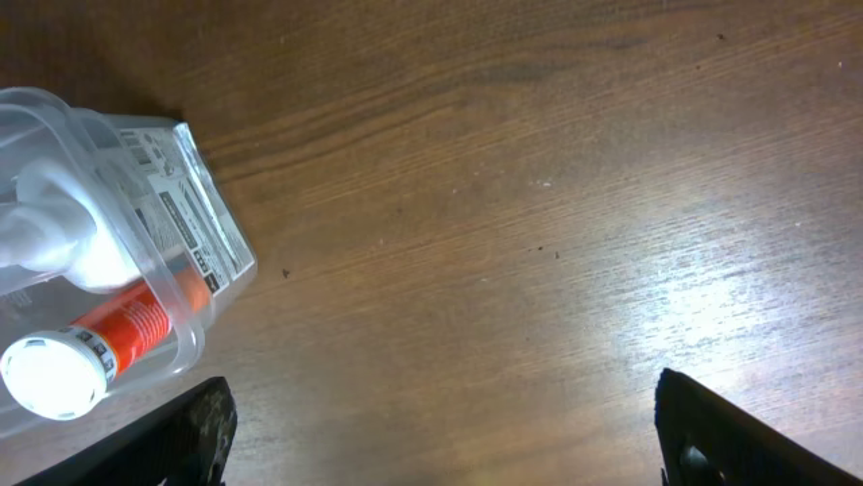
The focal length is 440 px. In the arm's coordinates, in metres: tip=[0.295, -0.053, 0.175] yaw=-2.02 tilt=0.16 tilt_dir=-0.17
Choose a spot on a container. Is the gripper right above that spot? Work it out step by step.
Container: pixel (117, 224)
Where the gripper would land: (442, 216)
Error right in the image ≈ -0.133 m
Error up in the image ≈ 0.017 m
Image right, in the arm's axes = (cos(yaw), sin(yaw)) = (cos(-2.02), sin(-2.02)) = (-0.434, -0.901)
Image up, in the arm's axes = (-sin(yaw), cos(yaw)) = (0.901, -0.434)
Move = error right · image right + error up · image up = -0.133 · (-0.434, -0.901) + 0.017 · (0.901, -0.434) = (0.073, 0.112) m
Target = tip + move = (0.295, -0.053) + (0.073, 0.112) = (0.368, 0.059) m
Distance to move = √(0.073² + 0.112²) = 0.134 m
Lined up (within 0.02 m)? 0.134 ≥ 0.02, so no
